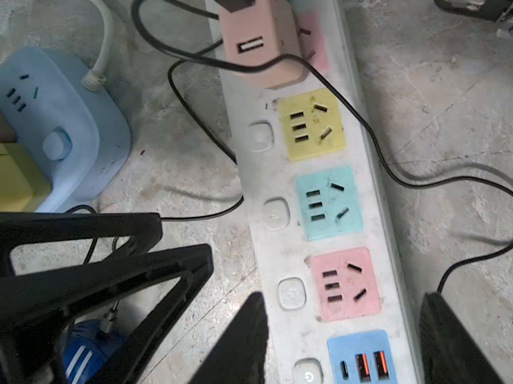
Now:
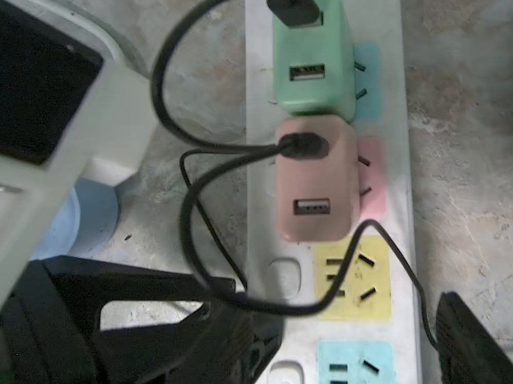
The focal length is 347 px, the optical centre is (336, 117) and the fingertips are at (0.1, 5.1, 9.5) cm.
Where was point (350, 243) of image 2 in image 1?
[307, 99]
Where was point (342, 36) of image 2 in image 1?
out of view
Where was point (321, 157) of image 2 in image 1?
[249, 3]
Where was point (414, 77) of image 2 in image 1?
out of view
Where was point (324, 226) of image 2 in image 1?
[261, 56]
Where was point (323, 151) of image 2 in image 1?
[250, 1]
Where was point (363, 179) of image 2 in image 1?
[306, 45]
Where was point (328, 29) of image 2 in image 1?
out of view
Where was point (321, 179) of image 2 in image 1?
[253, 23]
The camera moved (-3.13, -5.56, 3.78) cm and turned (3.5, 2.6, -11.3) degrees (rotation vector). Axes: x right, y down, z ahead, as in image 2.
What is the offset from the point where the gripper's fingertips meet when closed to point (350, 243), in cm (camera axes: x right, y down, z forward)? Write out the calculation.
In image 1: (307, 99)
Lens distortion: small
With the camera's turn undone = (307, 99) rotated by (-3.5, -2.6, 11.3) degrees = (293, 113)
Parallax in y = 113 - 243 = -130 px
Pixels from centre = 113 - 117 = -4 px
Depth = (focal length * move down - pixels from centre * move ahead) / parallax = (347 * (-5.56) - (-4) * 3.78) / (-130) = (-1929.32 - (-15.12)) / (-130) = -1914.2 / (-130) = 14.7 cm
Right of the camera ≈ 0.6 cm
Down from the camera ≈ 5.0 cm
Offset = (right, down, depth) - fingertips = (0.6, 5.0, 14.7) - (0.1, 5.1, 9.5) = (0.5, -0.1, 5.2) cm
Between the fingers? no
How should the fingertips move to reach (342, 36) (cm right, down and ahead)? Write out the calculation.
In image 1: out of view, so can't triangulate
Depth ≈ 12.3 cm
Right of the camera ≈ 0.2 cm
Down from the camera ≈ -2.7 cm
Offset = (right, down, depth) - fingertips = (0.2, -2.7, 12.3) - (0.1, 5.1, 9.5) = (0.1, -7.8, 2.8) cm
Between the fingers? no
